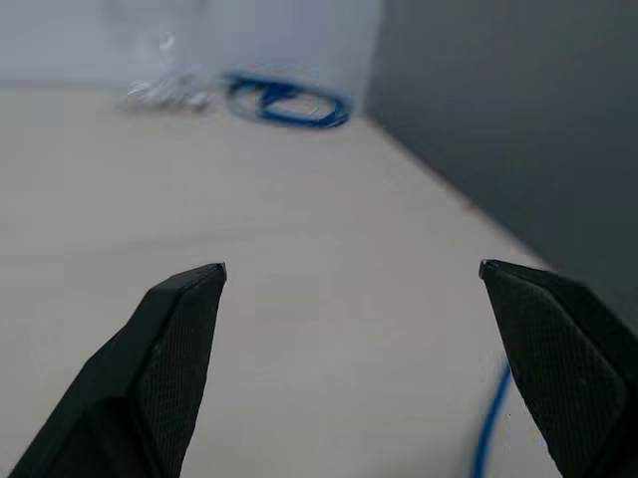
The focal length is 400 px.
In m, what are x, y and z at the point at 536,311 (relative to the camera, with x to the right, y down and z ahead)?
(0.044, 0.014, 0.078)

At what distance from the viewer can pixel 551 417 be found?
0.07m

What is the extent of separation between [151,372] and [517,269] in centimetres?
7.9

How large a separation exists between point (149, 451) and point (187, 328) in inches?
0.87

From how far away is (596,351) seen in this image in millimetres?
62

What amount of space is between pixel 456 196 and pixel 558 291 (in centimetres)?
41.4

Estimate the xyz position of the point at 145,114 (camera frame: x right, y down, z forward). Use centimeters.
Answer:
(-23.2, -17.2, 53.8)

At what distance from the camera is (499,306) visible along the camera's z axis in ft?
0.31

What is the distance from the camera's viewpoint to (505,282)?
9.1 cm

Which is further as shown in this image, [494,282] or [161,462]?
[494,282]

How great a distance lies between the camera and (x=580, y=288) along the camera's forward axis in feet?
0.25

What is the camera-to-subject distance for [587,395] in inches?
2.50

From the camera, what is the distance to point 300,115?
2.066ft

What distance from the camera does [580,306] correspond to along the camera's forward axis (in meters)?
0.07

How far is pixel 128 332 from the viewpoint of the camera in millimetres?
68

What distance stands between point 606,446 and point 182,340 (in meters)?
0.07

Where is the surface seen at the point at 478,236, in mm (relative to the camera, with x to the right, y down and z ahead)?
(165, -2, 391)

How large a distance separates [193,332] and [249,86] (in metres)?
0.65

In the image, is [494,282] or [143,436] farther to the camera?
[494,282]

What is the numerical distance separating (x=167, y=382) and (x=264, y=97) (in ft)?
2.14
